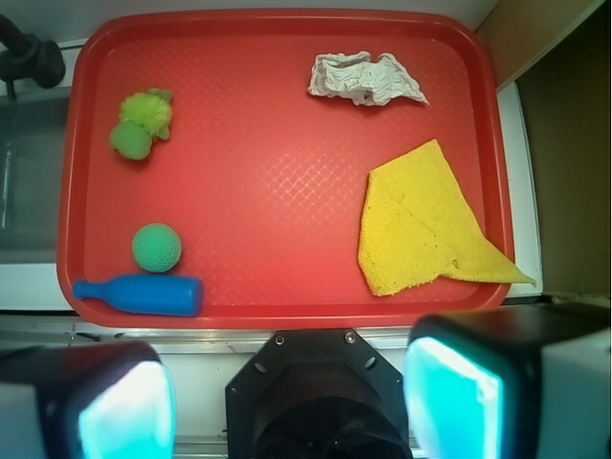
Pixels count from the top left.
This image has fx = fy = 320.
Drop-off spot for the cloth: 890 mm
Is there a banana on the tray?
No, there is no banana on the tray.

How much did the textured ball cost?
Can't tell from the photo.

Report the depth value at the crumpled paper at (363, 77). (Unit: m) Number only.
0.272

The crumpled paper at (363, 77) is how far from pixel (155, 245)? (Unit: m) Number only.
0.227

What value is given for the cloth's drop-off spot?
890 mm

Work out whether the green ball at (155, 248) or the red tray at (288, 190) is the more distant one.
red tray

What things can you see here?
A red tray, yellow cloth, crumpled white paper, blue bottle, green ball and fuzzy green toy.

